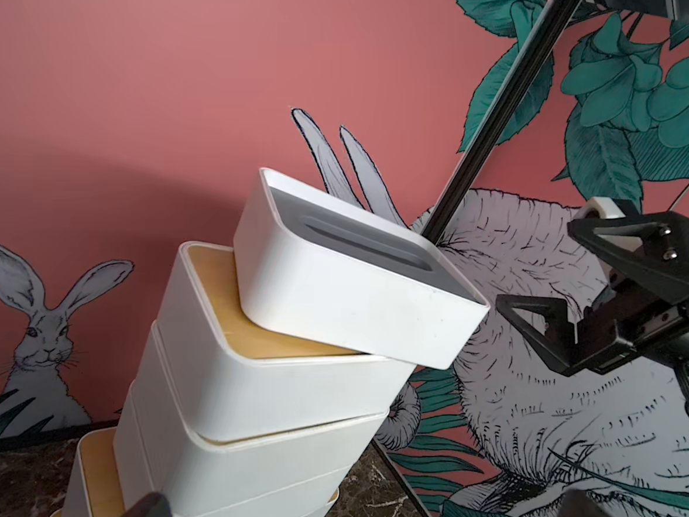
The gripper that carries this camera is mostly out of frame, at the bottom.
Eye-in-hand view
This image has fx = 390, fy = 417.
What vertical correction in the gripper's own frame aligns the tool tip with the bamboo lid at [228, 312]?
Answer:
down by 3.2 cm
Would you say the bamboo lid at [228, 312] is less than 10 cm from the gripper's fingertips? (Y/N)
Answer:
N
